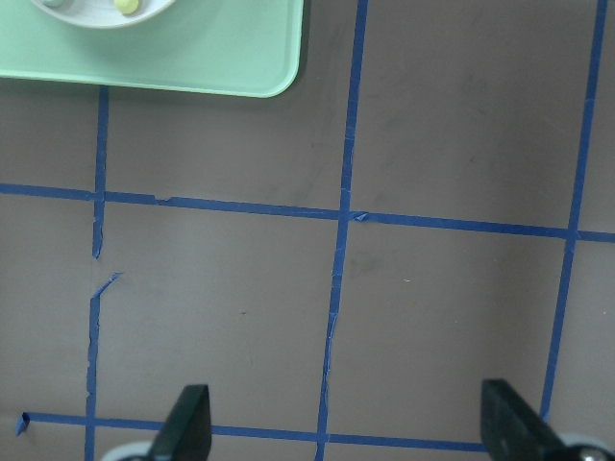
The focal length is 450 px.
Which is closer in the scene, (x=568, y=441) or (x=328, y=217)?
(x=328, y=217)

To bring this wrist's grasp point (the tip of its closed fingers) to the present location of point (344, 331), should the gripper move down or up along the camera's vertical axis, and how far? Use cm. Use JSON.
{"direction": "down", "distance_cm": 4.6}

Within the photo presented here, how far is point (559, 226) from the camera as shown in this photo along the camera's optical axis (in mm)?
455

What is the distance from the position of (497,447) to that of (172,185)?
37.8cm

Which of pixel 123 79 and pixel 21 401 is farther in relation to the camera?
pixel 21 401

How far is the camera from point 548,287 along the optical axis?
0.46 m

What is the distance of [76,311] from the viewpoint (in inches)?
17.83

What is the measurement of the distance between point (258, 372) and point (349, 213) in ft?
0.62

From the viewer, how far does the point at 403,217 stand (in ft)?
1.48

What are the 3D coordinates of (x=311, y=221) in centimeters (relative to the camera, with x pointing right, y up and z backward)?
(0.3, 1.1, -44.9)

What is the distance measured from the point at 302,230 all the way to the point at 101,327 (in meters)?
0.23

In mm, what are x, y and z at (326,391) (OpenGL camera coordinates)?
(18, -168, -470)

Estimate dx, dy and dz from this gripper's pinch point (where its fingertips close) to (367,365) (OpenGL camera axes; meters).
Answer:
(0.049, -0.082, -0.307)

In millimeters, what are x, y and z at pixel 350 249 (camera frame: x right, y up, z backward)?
(42, -18, -453)

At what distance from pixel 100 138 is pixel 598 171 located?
497 mm

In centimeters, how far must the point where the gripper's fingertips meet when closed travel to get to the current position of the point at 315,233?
29.5

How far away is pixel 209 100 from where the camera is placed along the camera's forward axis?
432 mm

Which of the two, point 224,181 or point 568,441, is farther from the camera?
point 568,441

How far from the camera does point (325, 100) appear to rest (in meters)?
0.43

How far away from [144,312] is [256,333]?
11.5cm

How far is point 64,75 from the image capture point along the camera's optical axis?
0.42m

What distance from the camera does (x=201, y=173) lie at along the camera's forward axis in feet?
1.44

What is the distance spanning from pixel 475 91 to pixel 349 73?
4.93 inches

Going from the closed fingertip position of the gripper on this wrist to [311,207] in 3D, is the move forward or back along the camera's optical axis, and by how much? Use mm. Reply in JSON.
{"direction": "forward", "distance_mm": 287}

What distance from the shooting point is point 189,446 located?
122mm
